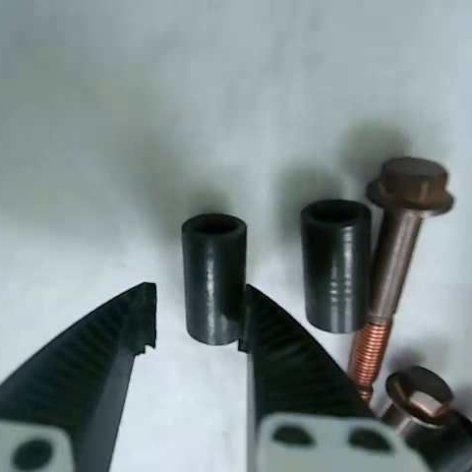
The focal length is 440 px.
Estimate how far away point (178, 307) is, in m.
0.14
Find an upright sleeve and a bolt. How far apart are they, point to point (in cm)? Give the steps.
Upright sleeve: at (214, 266), depth: about 11.7 cm
Bolt: at (391, 260), depth: about 12.1 cm
Gap across the image: about 4.8 cm
Depth gap = 12.1 - 11.7 = 0.4 cm
Distance = sqrt(gap across the image^2 + depth gap^2) = sqrt(4.8^2 + 0.4^2) = 4.8 cm
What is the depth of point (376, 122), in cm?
11.7
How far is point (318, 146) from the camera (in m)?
0.12
